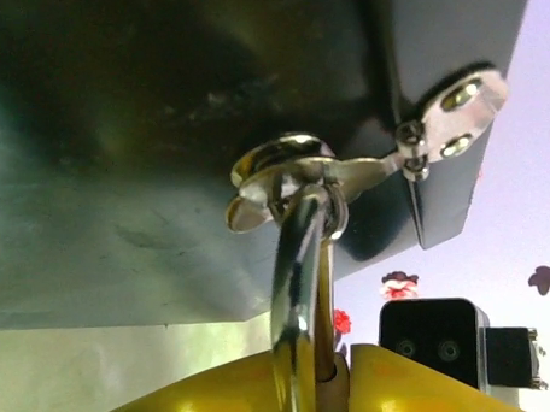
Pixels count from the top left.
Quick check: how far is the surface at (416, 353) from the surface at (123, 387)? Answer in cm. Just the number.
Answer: 12.7
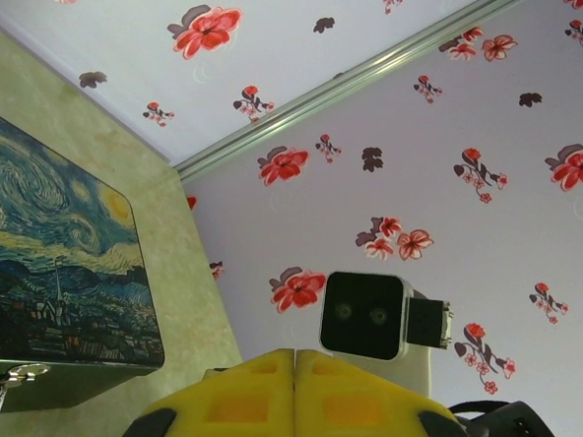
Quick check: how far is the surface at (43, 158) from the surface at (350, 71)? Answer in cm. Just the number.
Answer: 70.4
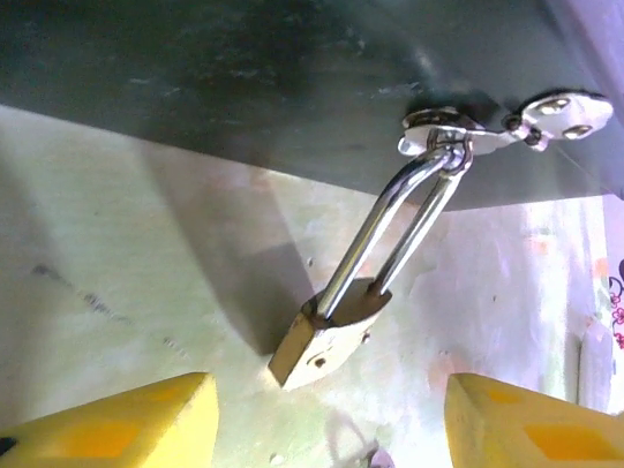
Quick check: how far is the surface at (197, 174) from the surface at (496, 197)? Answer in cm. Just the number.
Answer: 11.0
